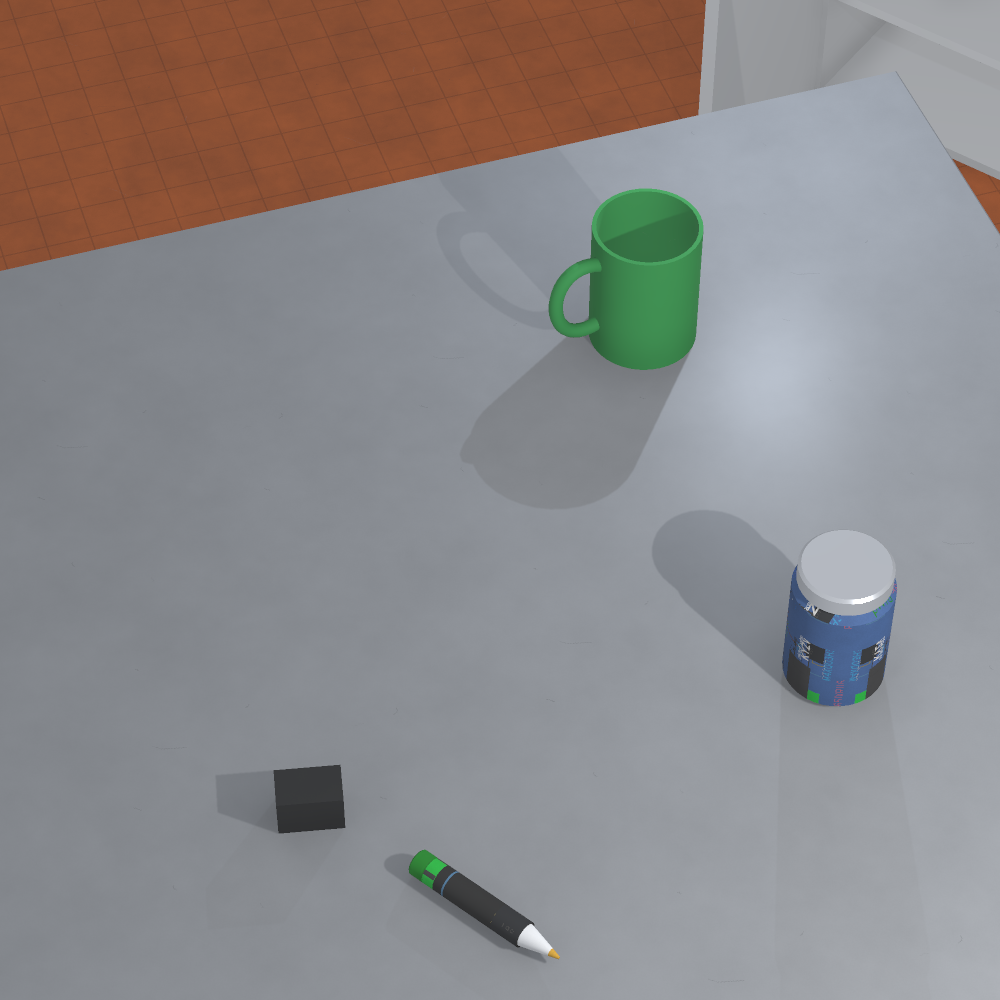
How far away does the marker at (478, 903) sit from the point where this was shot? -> About 1.81 metres.
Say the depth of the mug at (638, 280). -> About 2.06 metres.
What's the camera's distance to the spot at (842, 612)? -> About 1.86 metres.
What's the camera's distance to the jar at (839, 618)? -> About 1.86 metres.
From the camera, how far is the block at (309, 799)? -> About 1.85 metres.
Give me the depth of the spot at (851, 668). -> About 1.90 metres.
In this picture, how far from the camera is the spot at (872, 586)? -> About 1.86 metres.
